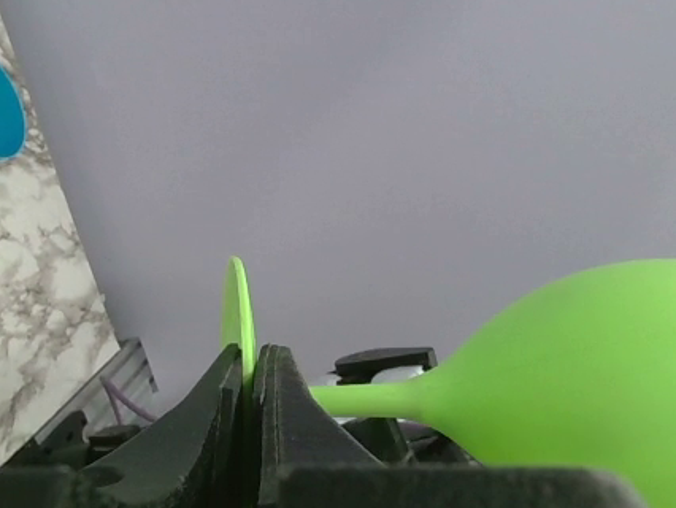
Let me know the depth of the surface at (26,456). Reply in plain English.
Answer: The distance from the camera to the surface at (26,456) is 599 mm.
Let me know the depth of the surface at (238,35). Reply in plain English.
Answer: The distance from the camera to the surface at (238,35) is 798 mm.
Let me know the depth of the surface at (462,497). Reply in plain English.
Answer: The distance from the camera to the surface at (462,497) is 33 mm.
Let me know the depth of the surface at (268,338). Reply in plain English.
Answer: The distance from the camera to the surface at (268,338) is 891 mm.
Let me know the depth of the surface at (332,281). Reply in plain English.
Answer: The distance from the camera to the surface at (332,281) is 868 mm.
